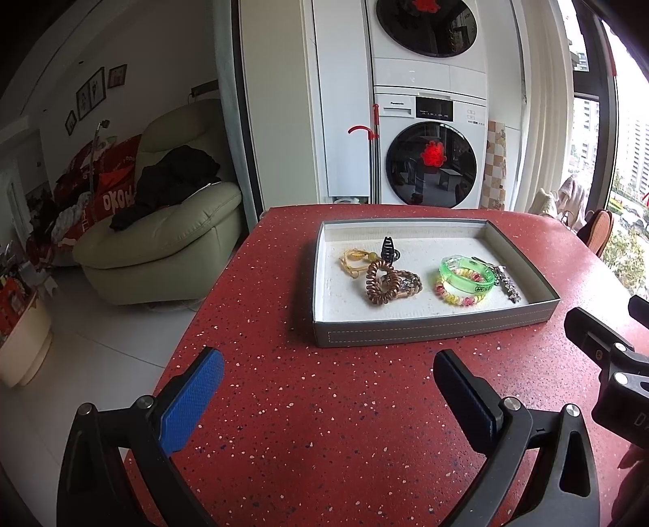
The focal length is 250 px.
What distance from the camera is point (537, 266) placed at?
306 millimetres

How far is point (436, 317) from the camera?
205 mm

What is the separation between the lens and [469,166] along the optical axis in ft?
3.481

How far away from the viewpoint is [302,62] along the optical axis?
675 mm

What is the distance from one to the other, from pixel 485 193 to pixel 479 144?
307 millimetres

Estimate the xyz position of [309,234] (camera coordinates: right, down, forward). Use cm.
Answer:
(-3.1, -7.5, 43.2)

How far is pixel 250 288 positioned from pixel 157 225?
76.5 cm

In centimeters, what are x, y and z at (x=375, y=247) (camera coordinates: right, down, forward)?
(7.2, -4.5, 36.8)

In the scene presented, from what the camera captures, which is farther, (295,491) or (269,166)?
(269,166)

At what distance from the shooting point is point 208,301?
306 mm

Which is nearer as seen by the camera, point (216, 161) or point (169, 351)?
point (169, 351)

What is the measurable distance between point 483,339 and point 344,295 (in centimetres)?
16.4

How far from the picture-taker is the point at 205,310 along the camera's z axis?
0.293 meters

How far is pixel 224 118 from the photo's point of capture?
2.789 feet

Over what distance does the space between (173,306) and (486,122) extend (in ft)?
6.138

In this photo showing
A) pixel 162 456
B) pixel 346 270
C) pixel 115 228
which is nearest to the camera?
pixel 162 456

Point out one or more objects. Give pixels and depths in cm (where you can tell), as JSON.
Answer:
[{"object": "grey tray", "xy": [438, 330], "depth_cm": 21.6}, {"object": "pastel coil band", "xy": [456, 298]}, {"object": "red table", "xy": [325, 446], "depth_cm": 15.7}, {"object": "green bangle", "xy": [467, 276]}, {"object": "cream sofa", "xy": [162, 235], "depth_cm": 78.8}, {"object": "silver star clip", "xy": [512, 286], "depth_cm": 25.9}]

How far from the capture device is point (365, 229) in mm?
381
